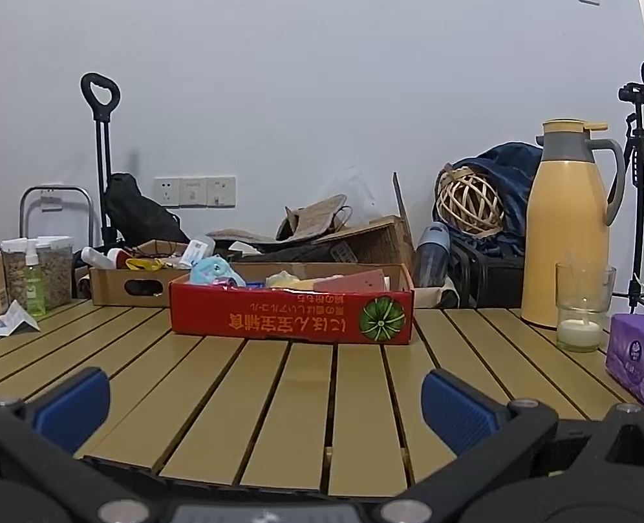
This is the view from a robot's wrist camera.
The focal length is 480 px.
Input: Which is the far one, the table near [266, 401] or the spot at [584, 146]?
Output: The spot at [584, 146]
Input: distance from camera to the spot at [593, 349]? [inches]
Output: 21.4 in
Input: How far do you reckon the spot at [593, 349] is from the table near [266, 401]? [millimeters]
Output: 419 mm
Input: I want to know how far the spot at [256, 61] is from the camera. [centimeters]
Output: 131.8 cm
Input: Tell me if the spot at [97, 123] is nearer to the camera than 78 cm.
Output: No
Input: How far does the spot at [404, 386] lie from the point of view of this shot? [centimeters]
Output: 46.9 cm
